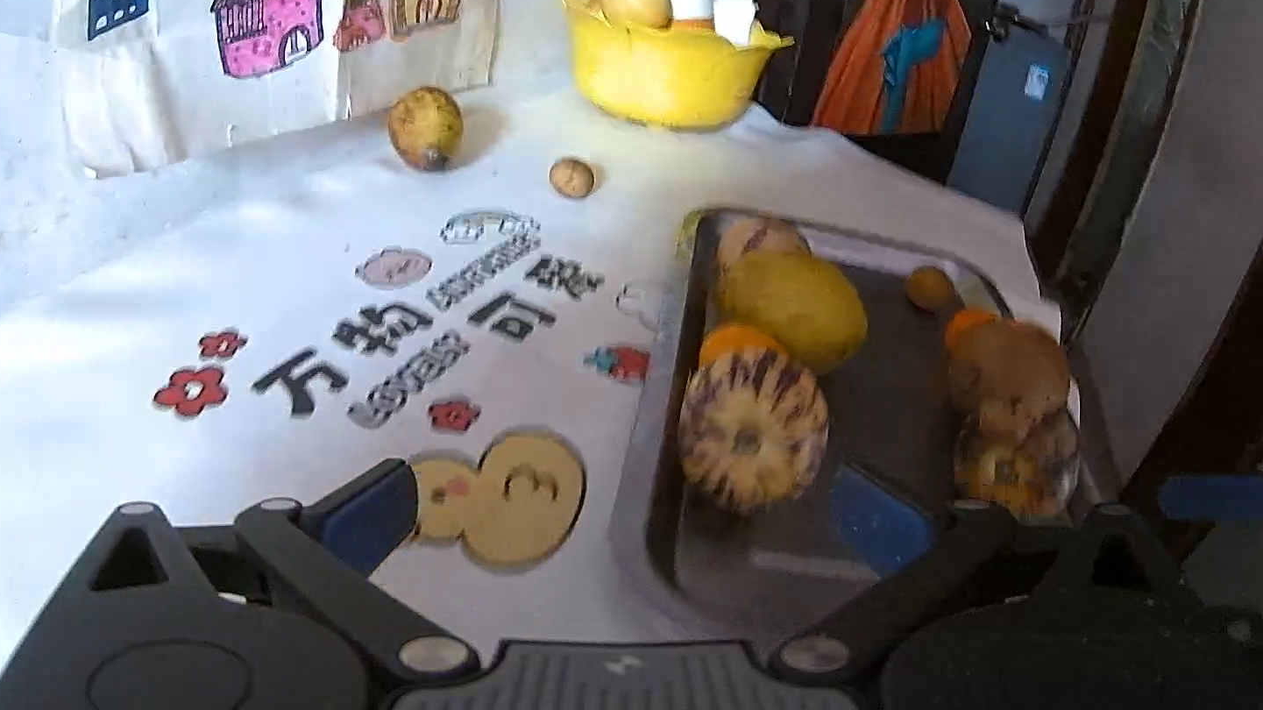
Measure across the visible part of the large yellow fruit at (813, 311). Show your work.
True span ≈ 6.6 cm
Edges: (734, 263), (862, 342)
Span in pixels = √((862 - 734)² + (342 - 263)²) = 150 px
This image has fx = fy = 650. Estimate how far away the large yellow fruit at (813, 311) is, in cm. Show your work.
Distance from the camera = focal length × true span / span in pixels = 650 × 6.6 / 150 = 28.6 cm
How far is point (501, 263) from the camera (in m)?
0.33
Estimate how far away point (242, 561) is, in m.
0.08
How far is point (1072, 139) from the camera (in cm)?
191.9
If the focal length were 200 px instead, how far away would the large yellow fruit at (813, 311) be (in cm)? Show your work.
Distance from the camera = focal length × true span / span in pixels = 200 × 6.6 / 150 = 8.8 cm
